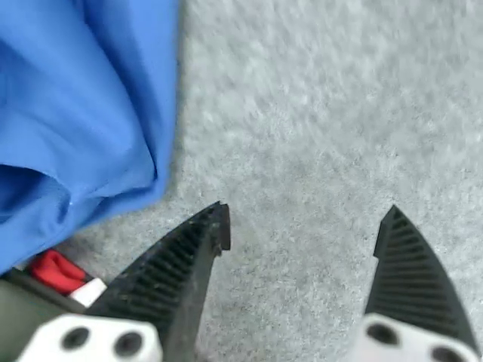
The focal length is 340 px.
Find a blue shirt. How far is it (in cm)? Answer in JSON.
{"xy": [75, 99], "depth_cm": 13.5}
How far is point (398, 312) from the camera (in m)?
0.08
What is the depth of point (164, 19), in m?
0.15
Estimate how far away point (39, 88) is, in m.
0.14
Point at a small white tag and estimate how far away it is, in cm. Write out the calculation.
Position in the image: (90, 290)
Edge pixels: (78, 301), (100, 279)
Size in pixels = √((100 − 78)² + (301 − 279)²) = 31 px
Real size ≈ 1.5 cm
Distance from the camera = focal length × real size ÷ size in pixels = 340 × 1.5 ÷ 31 = 16.5 cm
